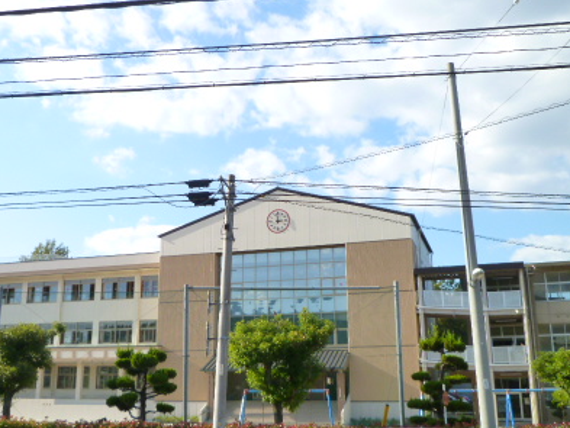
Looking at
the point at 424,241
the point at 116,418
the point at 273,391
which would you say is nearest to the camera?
the point at 273,391

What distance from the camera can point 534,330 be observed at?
3462cm

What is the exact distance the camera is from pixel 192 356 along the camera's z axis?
38.2 m

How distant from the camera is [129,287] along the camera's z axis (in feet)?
138

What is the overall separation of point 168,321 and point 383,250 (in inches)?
523

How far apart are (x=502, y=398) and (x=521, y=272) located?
700 centimetres

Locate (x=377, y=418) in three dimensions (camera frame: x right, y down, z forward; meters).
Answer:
(4.72, 10.49, 34.59)

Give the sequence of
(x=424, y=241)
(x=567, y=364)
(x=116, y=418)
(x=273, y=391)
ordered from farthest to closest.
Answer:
(x=424, y=241), (x=116, y=418), (x=273, y=391), (x=567, y=364)

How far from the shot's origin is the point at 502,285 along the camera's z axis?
119 feet

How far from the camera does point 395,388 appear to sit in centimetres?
3484

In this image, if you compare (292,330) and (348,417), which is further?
(348,417)

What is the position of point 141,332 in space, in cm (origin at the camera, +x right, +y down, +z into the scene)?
(-897, 743, 4100)

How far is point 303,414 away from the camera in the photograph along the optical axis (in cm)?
3386

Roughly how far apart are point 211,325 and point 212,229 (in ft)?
20.2

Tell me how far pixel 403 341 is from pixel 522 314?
6.15 m

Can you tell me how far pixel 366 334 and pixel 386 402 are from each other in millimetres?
3624

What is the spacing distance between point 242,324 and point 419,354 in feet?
41.6

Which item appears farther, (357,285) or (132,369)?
(357,285)

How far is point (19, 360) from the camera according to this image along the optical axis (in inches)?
774

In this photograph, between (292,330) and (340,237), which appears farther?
(340,237)

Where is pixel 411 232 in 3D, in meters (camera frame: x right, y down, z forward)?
(6.85, 1.03, 36.76)

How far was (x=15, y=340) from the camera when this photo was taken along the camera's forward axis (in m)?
19.7

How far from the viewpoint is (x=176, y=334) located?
127 feet
